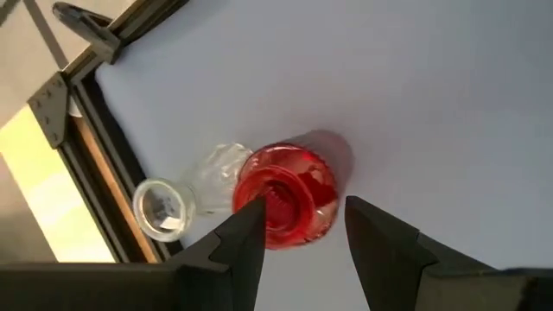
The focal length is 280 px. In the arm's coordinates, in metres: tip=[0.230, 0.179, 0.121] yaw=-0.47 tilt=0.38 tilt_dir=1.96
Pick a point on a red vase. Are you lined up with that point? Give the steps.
Red vase: pixel (285, 198)
Going straight down, the gripper lands at: (312, 197)
Gap right in the picture ~ -0.012 m
Gap up in the picture ~ -0.001 m
Picture right, in the arm's axes = (cos(yaw), sin(yaw)) = (cos(-0.47), sin(-0.47)) = (0.892, -0.453)
Picture up, in the arm's axes = (-sin(yaw), cos(yaw)) = (0.453, 0.892)
Move = gap right * picture right + gap up * picture up = -0.012 * (0.892, -0.453) + (-0.001) * (0.453, 0.892) = (-0.011, 0.005) m
New position = tip + move = (0.230, 0.179) + (-0.011, 0.005) = (0.219, 0.184) m
Distance to move = sqrt((-0.011)**2 + 0.005**2) = 0.012 m
Lined up (within 0.02 m)? 0.012 < 0.02, so yes
